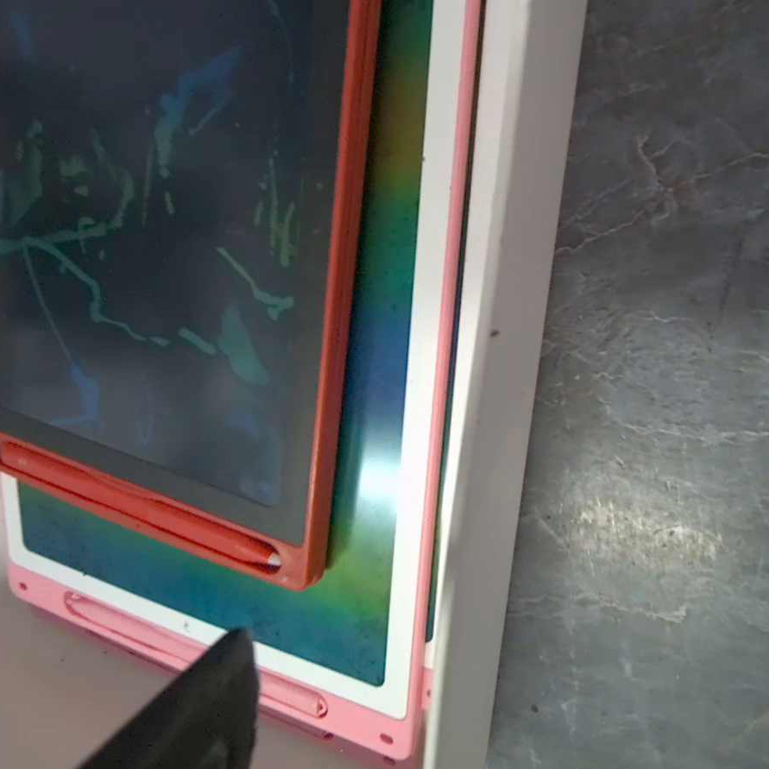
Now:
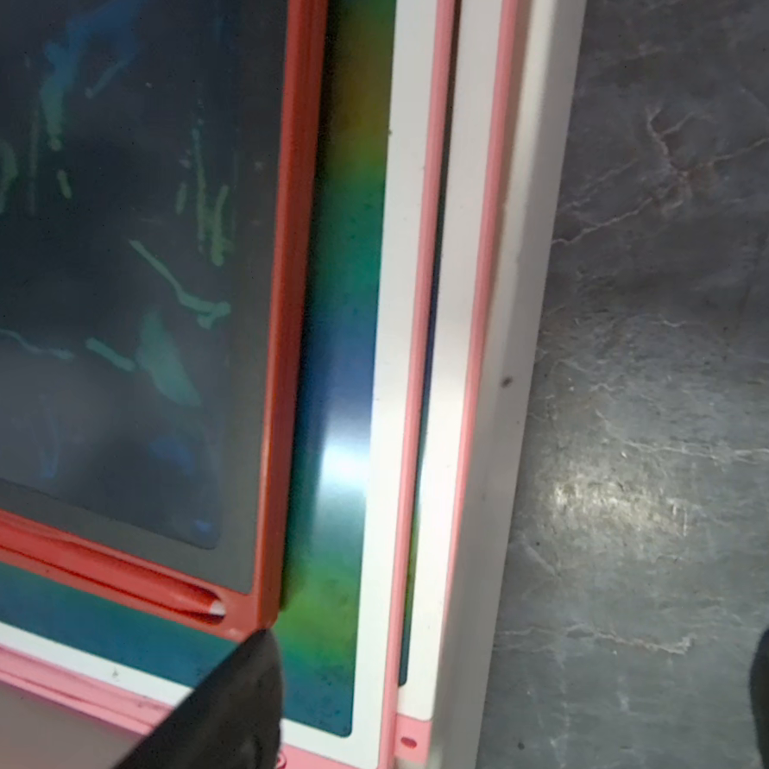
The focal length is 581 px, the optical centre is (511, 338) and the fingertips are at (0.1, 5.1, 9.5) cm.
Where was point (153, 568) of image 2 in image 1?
[223, 523]
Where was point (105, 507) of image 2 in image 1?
[188, 471]
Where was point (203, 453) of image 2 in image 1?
[268, 424]
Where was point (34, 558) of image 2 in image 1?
[128, 515]
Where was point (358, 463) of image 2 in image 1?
[394, 440]
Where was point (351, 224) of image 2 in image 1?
[391, 234]
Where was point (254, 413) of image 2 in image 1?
[309, 389]
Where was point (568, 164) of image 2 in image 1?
[569, 183]
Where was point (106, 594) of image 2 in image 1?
[185, 546]
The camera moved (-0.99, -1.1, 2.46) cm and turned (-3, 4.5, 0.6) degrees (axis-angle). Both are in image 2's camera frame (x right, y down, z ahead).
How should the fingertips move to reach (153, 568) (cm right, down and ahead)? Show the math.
In image 1: (223, 523)
Lens distortion: small
Without the rotation = (223, 523) rotated by (3, -4.5, -0.6) degrees = (171, 500)
Disparity in y = 500 − 568 = -68 px
Pixels from centre = 500 − 338 = 162 px
Depth = (focal length × move down − pixels from centre × move ahead) ÷ disparity = (581 × (-1.1) − 162 × 2.46) ÷ (-68) = (-639.1 − 398.52) ÷ (-68) = -1037.62 ÷ (-68) = 15.3 cm
Right of the camera ≈ -9.5 cm
Down from the camera ≈ 5.7 cm
Offset = (right, down, depth) − fingertips = (-9.5, 5.7, 15.3) − (0.1, 5.1, 9.5) = (-9.6, 0.6, 5.8) cm
Between the fingers? no
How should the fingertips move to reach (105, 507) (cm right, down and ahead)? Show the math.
In image 1: (188, 471)
Lens distortion: small
Without the rotation = (188, 471) rotated by (3, -4.5, -0.6) degrees = (131, 449)
Disparity in y = 449 − 507 = -58 px
Pixels from centre = 449 − 338 = 111 px
Depth = (focal length × move down − pixels from centre × move ahead) ÷ disparity = (581 × (-1.1) − 111 × 2.46) ÷ (-58) = (-639.1 − 273.06) ÷ (-58) = -912.16 ÷ (-58) = 15.7 cm
Right of the camera ≈ -11.0 cm
Down from the camera ≈ 4.3 cm
Offset = (right, down, depth) − fingertips = (-11.0, 4.3, 15.7) − (0.1, 5.1, 9.5) = (-11.1, -0.8, 6.2) cm
Between the fingers? no
